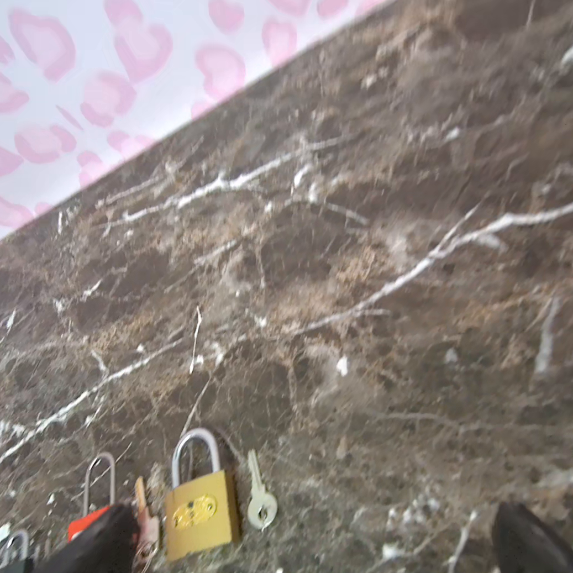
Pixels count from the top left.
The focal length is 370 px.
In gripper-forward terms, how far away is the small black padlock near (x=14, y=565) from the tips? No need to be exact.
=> 11 centimeters
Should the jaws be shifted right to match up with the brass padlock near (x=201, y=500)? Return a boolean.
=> false
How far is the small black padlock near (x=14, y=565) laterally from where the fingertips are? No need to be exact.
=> left 23 centimeters
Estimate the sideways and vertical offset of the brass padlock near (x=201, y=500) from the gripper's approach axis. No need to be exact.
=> left 7 centimeters, then down 12 centimeters
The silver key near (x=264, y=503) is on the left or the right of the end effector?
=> left
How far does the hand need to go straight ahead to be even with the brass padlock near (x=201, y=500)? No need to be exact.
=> 10 centimeters
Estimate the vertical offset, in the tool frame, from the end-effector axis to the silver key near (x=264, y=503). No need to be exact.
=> down 12 centimeters
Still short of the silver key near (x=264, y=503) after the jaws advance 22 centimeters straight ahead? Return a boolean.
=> false
